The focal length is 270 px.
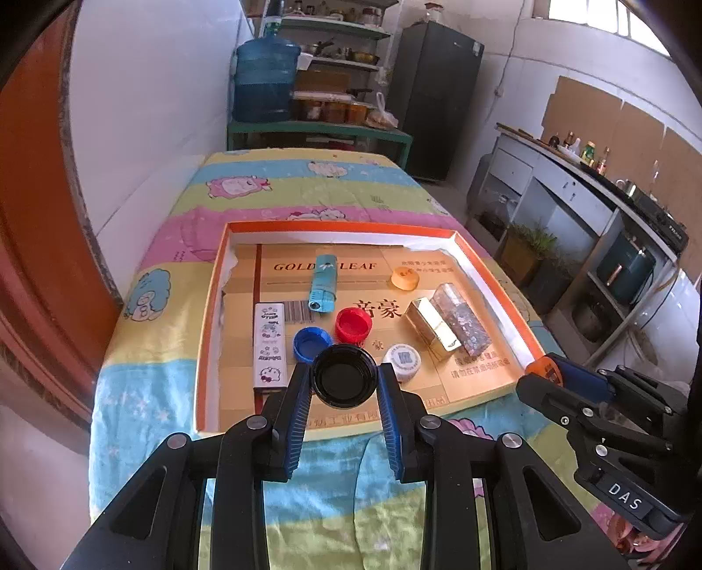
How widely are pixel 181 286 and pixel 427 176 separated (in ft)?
7.798

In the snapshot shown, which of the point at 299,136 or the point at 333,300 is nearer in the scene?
the point at 333,300

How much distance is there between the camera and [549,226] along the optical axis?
1.235 m

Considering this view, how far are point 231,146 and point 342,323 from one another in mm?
1032

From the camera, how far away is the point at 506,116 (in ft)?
4.923

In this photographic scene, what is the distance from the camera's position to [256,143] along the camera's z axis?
1.511m

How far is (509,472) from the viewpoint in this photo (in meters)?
0.051

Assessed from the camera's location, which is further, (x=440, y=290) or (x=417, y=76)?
(x=417, y=76)

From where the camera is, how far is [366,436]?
17.1cm

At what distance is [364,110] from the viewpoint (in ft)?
3.250

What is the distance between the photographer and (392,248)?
338 millimetres

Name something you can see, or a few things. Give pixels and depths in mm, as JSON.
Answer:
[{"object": "black cap", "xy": [345, 379], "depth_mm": 118}]

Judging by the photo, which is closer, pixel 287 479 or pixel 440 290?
pixel 287 479

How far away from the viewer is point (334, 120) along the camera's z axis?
0.991 meters

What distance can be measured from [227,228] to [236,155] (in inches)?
16.71

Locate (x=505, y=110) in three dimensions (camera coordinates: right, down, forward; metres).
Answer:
(1.275, -1.518, 1.480)

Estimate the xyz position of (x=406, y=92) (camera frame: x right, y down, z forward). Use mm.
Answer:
(467, -1595, 1588)

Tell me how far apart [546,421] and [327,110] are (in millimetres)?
1230
